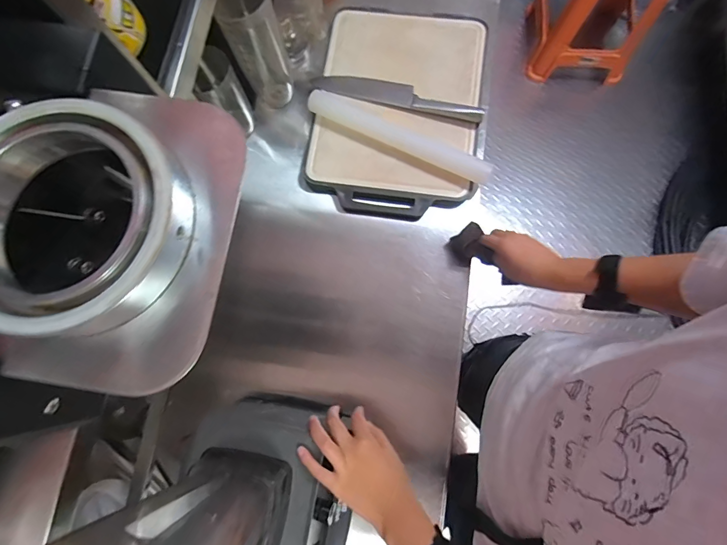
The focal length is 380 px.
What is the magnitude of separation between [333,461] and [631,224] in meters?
1.478

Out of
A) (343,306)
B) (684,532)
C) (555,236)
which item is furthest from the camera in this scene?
(555,236)

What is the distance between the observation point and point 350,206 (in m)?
0.678

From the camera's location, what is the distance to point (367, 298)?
112.1 centimetres

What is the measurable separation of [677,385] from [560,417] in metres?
0.138

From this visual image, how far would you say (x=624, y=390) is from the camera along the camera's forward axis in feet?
1.023

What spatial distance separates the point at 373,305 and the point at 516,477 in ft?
2.443

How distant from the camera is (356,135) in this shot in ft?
2.280

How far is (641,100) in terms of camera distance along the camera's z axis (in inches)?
59.64

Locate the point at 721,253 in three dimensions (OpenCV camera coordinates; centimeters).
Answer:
(31.7, -1.7, 33.7)

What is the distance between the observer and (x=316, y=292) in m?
1.096

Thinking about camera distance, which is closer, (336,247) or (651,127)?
(336,247)

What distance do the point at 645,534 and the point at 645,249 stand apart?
1.483m

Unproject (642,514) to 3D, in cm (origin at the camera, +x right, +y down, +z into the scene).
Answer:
(16.8, 14.6, 23.0)

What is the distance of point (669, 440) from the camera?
24.7 cm

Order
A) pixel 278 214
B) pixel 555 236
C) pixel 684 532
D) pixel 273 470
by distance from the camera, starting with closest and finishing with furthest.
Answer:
1. pixel 684 532
2. pixel 273 470
3. pixel 278 214
4. pixel 555 236

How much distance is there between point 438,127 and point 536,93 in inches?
45.82

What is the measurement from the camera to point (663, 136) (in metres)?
1.481

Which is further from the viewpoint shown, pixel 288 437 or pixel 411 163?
pixel 411 163

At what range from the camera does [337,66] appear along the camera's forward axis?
782 millimetres

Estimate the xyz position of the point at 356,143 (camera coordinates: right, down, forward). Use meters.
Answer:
(-0.013, -0.236, 0.695)

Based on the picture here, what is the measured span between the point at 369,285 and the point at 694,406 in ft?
2.936

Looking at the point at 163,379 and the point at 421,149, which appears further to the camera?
the point at 421,149
